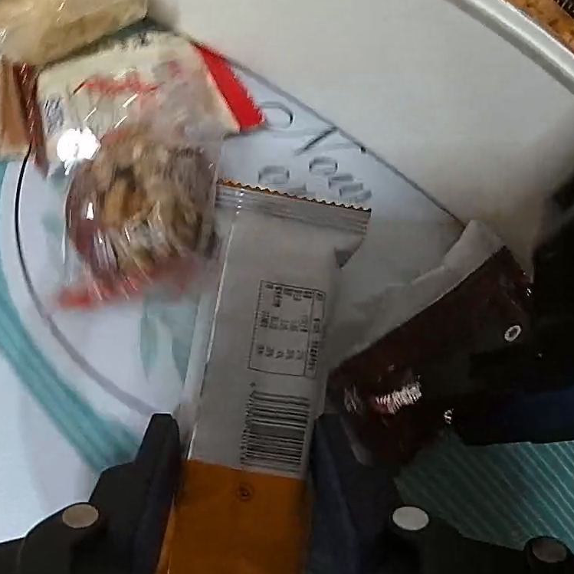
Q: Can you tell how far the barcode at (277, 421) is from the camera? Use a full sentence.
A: Seen from the camera, the barcode at (277, 421) lies at a depth of 10.6 cm.
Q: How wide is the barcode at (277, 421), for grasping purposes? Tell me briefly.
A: The width of the barcode at (277, 421) is 1.4 cm.
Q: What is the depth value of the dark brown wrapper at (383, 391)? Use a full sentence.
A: The distance between the lens and the dark brown wrapper at (383, 391) is 12.4 cm.
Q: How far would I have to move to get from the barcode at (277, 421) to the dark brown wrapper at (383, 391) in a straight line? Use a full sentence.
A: The barcode at (277, 421) and the dark brown wrapper at (383, 391) sit about 3.6 cm from each other.
